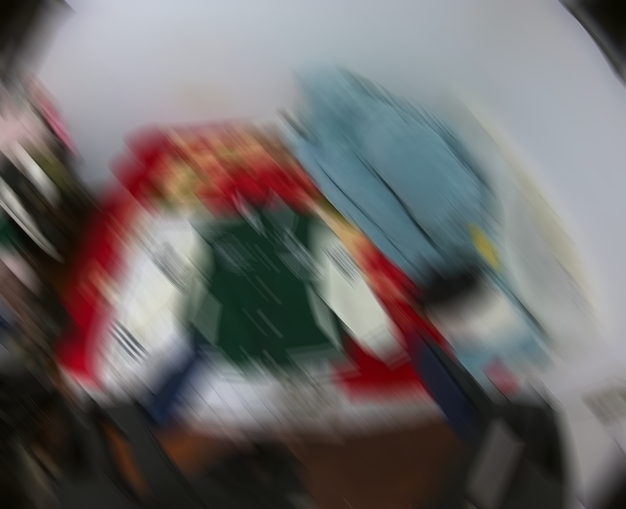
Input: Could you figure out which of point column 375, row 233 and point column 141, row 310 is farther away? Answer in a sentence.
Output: Point column 375, row 233, it's more distant.
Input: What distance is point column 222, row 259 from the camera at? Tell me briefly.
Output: Roughly 35.8 inches.
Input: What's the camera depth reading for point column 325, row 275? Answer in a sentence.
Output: It's 36.9 inches away.
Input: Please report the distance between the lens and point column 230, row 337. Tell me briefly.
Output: Around 29.6 inches.
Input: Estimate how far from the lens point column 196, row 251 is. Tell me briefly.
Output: Close to 35.6 inches.
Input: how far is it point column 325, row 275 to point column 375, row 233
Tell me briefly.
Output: roughly 12.0 inches
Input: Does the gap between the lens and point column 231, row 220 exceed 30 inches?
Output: yep
